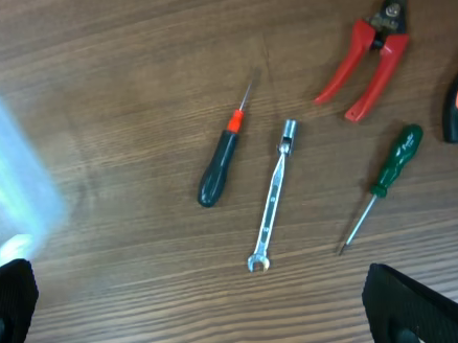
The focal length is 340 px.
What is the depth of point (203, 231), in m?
0.334
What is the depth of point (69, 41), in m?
0.384
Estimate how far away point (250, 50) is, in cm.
35.3
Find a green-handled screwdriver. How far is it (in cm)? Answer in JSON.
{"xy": [405, 145], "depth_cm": 30.3}
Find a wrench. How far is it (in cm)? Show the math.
Position in the image: (258, 257)
Opposite edges: (258, 262), (287, 119)
Span in pixels = √((287 - 258)² + (262 - 119)²) = 146 px
Real span ≈ 13.8 cm
Distance from the camera = focal length × real span / span in pixels = 340 × 13.8 / 146 = 32.1 cm
